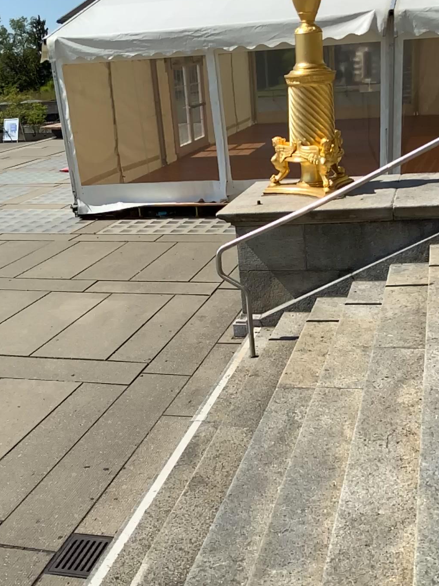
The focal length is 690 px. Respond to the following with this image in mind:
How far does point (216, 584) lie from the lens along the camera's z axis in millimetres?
2713

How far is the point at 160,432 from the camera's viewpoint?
4492 millimetres

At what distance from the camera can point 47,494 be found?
409 centimetres

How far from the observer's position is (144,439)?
448 cm

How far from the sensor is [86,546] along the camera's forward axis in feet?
11.7

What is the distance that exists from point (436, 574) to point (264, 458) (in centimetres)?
159

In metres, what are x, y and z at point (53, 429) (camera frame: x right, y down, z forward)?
(-1.14, 0.94, 4.79)

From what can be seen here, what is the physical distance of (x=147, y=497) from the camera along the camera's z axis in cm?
372

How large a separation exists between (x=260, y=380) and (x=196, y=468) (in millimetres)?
1029

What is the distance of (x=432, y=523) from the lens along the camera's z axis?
2.30 metres

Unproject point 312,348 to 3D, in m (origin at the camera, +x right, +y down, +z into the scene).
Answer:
(0.66, 0.39, 4.84)

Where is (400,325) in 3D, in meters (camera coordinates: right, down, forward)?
(1.16, 0.21, 4.37)

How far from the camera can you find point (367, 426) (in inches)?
128

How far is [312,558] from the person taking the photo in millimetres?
2547
